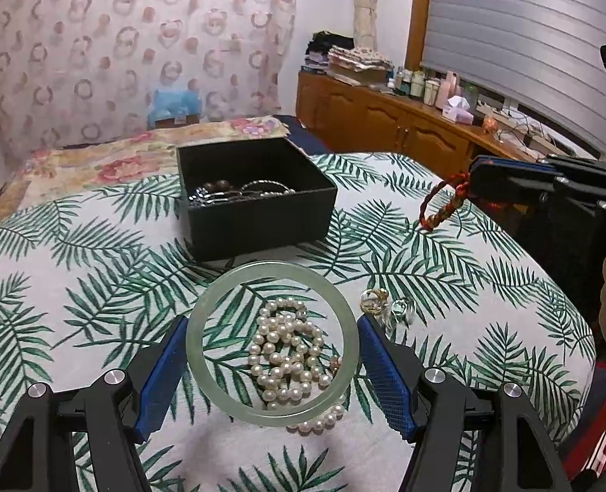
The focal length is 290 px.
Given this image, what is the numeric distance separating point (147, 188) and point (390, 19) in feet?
7.113

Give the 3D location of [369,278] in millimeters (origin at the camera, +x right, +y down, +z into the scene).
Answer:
(59, 29, 250)

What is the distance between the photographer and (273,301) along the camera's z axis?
21.3 centimetres

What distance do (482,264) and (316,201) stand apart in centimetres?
20.9

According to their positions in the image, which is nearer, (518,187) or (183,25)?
(518,187)

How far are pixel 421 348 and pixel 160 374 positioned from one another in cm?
18.8

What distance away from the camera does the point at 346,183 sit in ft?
1.232

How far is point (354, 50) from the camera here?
1605 millimetres

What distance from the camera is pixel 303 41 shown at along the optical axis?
186.5 centimetres

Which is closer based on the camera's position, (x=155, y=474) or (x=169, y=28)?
(x=155, y=474)

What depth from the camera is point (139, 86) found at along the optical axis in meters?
1.513

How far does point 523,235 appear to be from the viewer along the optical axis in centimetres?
74.7

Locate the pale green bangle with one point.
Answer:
(272, 342)

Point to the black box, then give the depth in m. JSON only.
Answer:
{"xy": [257, 202], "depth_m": 0.219}

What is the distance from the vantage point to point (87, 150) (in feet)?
3.366

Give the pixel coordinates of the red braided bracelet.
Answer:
[445, 202]

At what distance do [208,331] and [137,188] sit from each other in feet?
0.739

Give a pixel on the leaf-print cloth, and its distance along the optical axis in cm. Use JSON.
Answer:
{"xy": [87, 292], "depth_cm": 18.9}

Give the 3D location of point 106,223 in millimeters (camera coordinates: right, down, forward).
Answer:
(-206, -24, 255)

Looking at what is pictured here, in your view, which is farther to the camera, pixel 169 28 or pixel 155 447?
pixel 169 28

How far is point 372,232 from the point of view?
0.991ft
